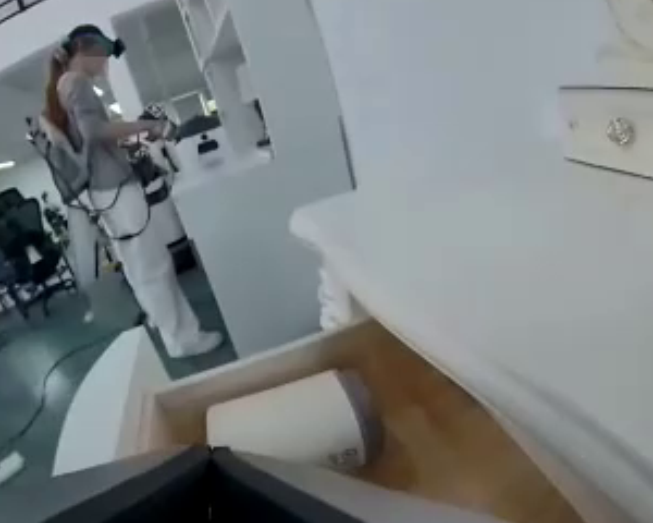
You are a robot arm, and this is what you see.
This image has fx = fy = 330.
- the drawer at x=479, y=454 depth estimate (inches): 9.0
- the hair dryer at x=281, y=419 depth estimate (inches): 8.0
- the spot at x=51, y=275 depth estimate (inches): 84.2
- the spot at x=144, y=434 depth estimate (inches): 7.1
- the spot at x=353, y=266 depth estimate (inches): 9.5
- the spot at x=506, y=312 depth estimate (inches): 6.5
